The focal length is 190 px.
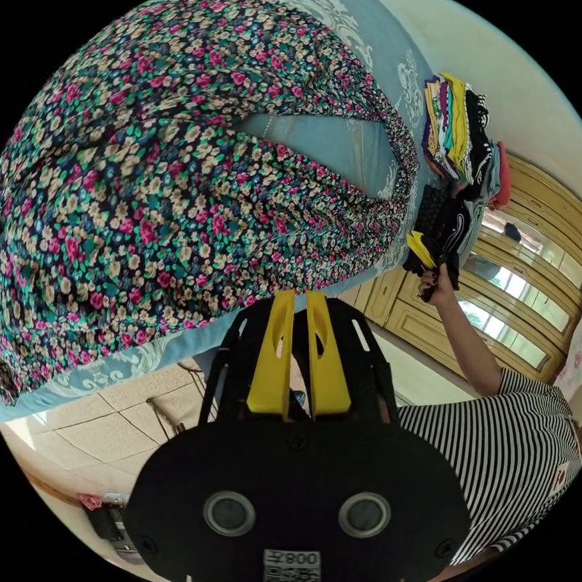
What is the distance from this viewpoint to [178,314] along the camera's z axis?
8.29 inches

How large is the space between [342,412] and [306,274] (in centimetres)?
30.6

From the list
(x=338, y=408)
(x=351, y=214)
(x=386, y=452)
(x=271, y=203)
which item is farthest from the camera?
(x=351, y=214)

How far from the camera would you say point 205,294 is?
0.773 ft

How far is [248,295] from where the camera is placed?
0.276 meters

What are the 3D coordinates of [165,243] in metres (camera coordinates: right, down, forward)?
(-0.141, -0.054, 0.182)

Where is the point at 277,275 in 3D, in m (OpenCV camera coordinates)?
(-0.022, -0.026, 0.312)

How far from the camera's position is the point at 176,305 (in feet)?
0.684

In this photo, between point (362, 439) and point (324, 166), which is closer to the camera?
point (362, 439)

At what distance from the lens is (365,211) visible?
1.250 feet

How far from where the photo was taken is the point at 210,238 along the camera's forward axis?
21.1 cm

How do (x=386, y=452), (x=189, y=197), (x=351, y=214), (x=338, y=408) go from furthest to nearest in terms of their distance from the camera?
(x=351, y=214) > (x=189, y=197) > (x=338, y=408) > (x=386, y=452)

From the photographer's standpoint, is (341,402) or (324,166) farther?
(324,166)

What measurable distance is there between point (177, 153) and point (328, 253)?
1.022 feet

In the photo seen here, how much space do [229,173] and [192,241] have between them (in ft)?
0.298

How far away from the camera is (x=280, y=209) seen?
0.851ft

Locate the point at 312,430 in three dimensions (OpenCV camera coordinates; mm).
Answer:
(6, 43, 48)

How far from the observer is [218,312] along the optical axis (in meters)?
0.247

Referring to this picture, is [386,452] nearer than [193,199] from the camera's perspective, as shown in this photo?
Yes

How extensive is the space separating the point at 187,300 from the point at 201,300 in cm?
1.9

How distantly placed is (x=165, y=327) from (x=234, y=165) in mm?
214

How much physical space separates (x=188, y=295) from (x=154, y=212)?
10.8 cm

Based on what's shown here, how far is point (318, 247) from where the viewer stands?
0.352 metres
